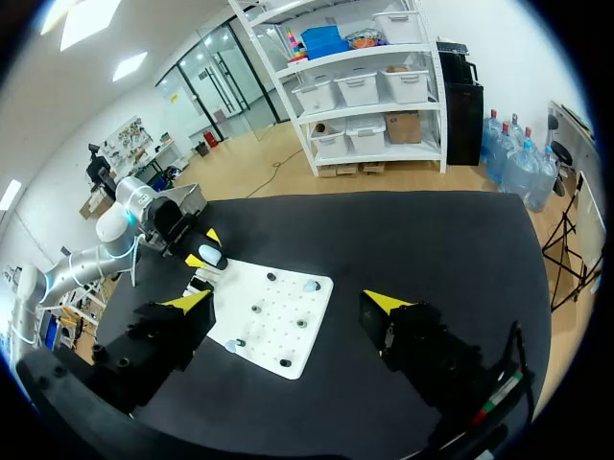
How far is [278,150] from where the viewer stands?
2520mm

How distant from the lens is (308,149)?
1.637 meters

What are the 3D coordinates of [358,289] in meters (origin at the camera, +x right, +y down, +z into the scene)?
(0.090, 0.094, 0.267)

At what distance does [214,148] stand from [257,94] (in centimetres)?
157.8

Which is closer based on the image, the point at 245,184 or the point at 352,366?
the point at 352,366

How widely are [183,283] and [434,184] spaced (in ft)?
5.210

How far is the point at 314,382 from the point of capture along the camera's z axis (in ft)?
0.649

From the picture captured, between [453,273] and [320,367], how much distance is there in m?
0.222

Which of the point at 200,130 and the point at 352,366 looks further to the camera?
the point at 200,130

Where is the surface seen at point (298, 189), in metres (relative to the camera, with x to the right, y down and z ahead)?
(0.036, -0.308, 1.801)

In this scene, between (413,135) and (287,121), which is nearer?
(413,135)

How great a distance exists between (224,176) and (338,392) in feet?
9.142

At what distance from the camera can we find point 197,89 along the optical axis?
3.156m

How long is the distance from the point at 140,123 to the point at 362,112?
4312 millimetres

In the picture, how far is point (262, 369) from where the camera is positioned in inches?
9.09

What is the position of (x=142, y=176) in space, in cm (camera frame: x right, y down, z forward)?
(-287.3, -88.6, 296.7)

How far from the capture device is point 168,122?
355.4cm

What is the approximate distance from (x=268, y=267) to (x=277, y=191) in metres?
1.597

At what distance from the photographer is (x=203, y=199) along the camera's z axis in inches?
24.08

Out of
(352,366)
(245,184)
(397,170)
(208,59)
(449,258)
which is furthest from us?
(208,59)

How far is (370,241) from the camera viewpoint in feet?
1.020

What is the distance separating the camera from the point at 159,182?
3144 millimetres

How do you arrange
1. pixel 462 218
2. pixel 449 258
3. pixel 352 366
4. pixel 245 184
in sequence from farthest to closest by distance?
pixel 245 184
pixel 462 218
pixel 449 258
pixel 352 366
